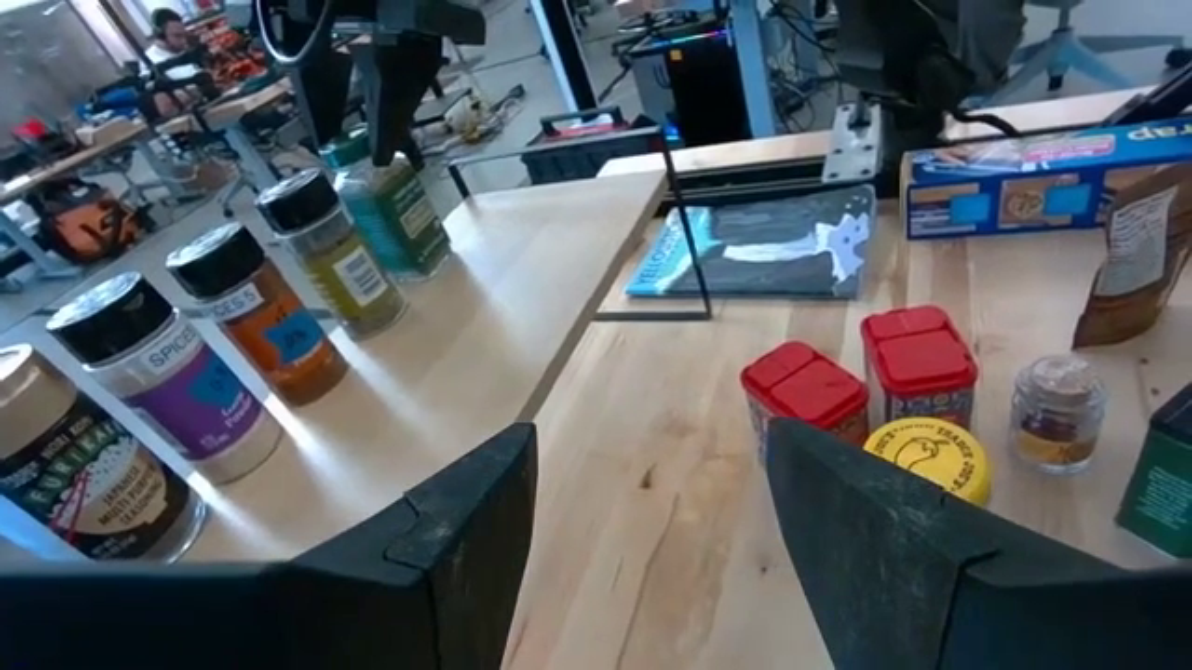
> For someone standing across from the camera and looking straight back at it, is the yellow-lidded jar at pixel (x=921, y=443) to the left or right of the black-lidded orange jar at pixel (x=220, y=268)?
Left.
> Using only one horizontal arrow key, which one, left or right, walks a crosshair from the yellow-lidded jar at pixel (x=921, y=443) onto the black-lidded orange jar at pixel (x=220, y=268)?
Left.
